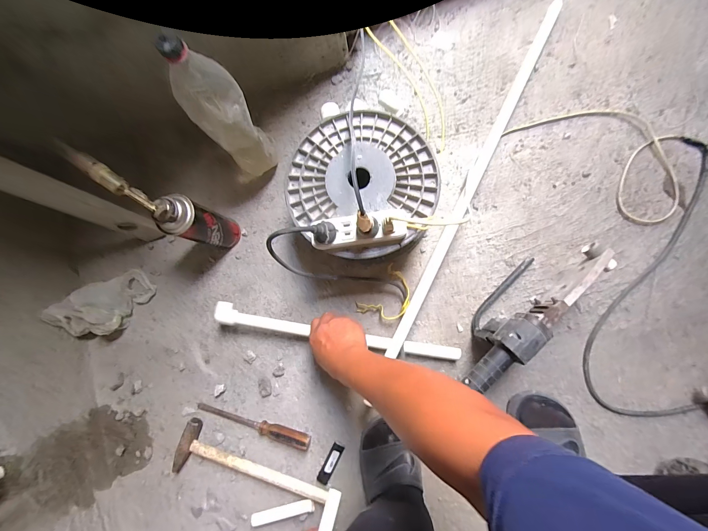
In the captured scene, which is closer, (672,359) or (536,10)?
(672,359)

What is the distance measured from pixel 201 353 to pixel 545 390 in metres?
0.67

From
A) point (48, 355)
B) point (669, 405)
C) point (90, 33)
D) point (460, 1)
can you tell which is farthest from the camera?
point (460, 1)

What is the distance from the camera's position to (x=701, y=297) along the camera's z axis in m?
0.55

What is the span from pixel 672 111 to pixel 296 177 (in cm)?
72.5

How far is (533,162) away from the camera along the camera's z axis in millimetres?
597

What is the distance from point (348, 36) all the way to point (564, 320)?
0.70 meters

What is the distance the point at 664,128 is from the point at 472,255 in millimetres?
438

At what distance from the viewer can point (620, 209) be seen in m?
0.57

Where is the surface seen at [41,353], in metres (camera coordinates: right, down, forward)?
(-0.590, 0.166, 0.582)

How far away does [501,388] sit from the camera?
0.56 m

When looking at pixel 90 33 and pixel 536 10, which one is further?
pixel 536 10

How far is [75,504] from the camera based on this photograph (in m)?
0.58

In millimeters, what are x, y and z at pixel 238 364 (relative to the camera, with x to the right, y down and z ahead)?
(-237, 203, 632)

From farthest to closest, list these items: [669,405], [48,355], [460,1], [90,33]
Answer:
[460,1]
[48,355]
[669,405]
[90,33]

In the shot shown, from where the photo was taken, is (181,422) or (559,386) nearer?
(559,386)

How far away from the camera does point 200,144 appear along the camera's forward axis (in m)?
0.70

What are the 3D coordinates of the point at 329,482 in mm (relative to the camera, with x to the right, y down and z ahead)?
(-47, 420, 597)

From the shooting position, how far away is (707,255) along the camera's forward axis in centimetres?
54.9

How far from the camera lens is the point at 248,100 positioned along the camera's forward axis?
644 mm

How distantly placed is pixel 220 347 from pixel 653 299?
827 millimetres

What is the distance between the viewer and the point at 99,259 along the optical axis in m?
0.70

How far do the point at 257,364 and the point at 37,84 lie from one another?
2.028ft
